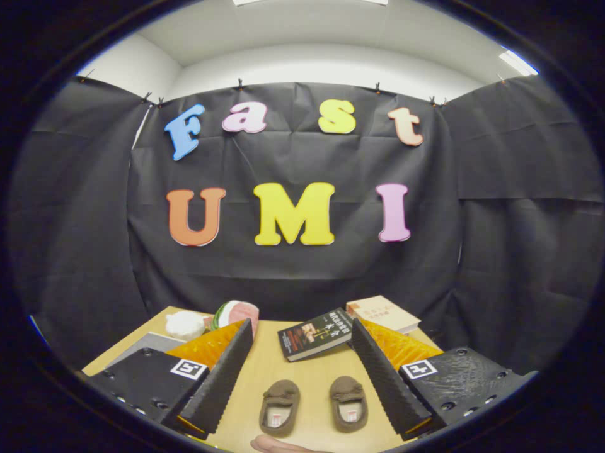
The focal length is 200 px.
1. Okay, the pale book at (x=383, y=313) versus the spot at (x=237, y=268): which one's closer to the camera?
The pale book at (x=383, y=313)
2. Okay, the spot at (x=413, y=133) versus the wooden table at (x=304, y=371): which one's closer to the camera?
The wooden table at (x=304, y=371)
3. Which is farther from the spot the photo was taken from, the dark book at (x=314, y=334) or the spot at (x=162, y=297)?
The spot at (x=162, y=297)
